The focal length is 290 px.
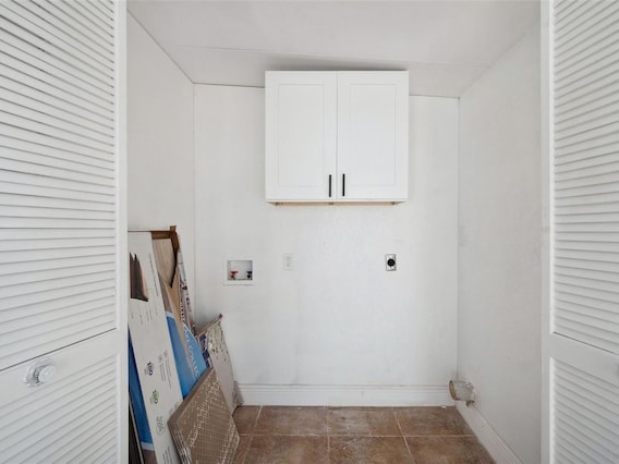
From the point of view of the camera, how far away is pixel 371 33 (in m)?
1.63

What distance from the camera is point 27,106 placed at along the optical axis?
2.48 feet

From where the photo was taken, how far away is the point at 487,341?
74.4 inches

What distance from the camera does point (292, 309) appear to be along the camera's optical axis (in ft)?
7.74

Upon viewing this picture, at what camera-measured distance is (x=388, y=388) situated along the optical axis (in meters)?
2.31

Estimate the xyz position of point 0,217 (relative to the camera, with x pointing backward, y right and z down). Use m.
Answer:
(-0.71, -0.72, -0.03)

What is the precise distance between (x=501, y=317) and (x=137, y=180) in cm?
229

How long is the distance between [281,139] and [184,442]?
1779 millimetres

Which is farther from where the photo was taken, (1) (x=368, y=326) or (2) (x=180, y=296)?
(1) (x=368, y=326)

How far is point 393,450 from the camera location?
6.03ft

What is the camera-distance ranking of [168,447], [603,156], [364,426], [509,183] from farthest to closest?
1. [364,426]
2. [509,183]
3. [168,447]
4. [603,156]

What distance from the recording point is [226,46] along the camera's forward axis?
5.93 feet

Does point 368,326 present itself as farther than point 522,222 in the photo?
Yes

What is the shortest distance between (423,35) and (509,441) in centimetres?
242

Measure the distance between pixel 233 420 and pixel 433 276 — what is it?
186 cm

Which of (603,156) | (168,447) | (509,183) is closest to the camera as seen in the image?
(603,156)

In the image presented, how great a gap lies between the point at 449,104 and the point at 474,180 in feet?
2.38

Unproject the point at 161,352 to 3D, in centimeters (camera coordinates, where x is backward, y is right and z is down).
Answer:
(-153, -76, 62)

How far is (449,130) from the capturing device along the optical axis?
2.32 metres

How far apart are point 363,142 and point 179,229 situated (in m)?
1.43

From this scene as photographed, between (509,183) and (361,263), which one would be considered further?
(361,263)

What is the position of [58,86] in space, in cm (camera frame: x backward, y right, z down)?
(-83, -69, -40)

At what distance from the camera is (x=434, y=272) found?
233cm
